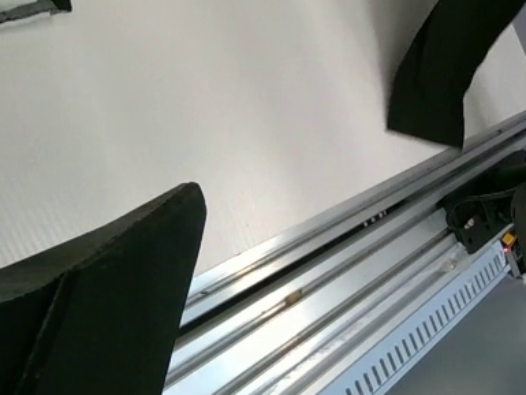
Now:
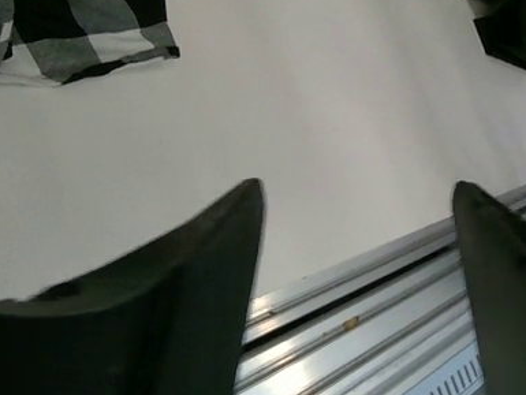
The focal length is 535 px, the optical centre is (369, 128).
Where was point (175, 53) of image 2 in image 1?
[65, 7]
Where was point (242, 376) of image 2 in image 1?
[170, 368]
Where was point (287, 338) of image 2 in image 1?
[221, 321]
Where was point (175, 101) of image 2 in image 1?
[73, 63]
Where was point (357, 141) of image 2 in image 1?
[299, 95]
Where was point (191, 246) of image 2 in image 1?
on the gripper
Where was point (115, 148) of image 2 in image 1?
out of view
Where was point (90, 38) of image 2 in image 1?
out of view
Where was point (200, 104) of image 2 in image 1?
[105, 65]
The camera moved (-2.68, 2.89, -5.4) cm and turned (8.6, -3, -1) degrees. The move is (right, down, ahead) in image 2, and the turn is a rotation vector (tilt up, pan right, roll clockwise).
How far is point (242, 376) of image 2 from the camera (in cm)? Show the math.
Match in image 1: (170, 368)
Lens distortion: small
With the camera's turn undone = (170, 368) rotated by (-8.6, 3, 1) degrees = (181, 463)
Shift in y = 463 − 376 = 87 px
Pixels from centre = 463 − 128 = 335 px
Depth = (focal length × move down − pixels from centre × move ahead) ÷ shift = (535 × 2.89 − 335 × (-5.4)) ÷ 87 = (1546.15 − (-1809)) ÷ 87 = 3355.15 ÷ 87 = 38.6 cm
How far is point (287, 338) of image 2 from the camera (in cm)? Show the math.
Match in image 1: (221, 321)
Lens distortion: small
With the camera's turn undone = (221, 321) rotated by (-8.6, 3, 1) degrees = (238, 412)
Shift in y = 412 − 338 = 74 px
Pixels from centre = 412 − 128 = 284 px
Depth = (focal length × move down − pixels from centre × move ahead) ÷ shift = (535 × 2.89 − 284 × (-5.4)) ÷ 74 = (1546.15 − (-1533.6)) ÷ 74 = 3079.75 ÷ 74 = 41.6 cm
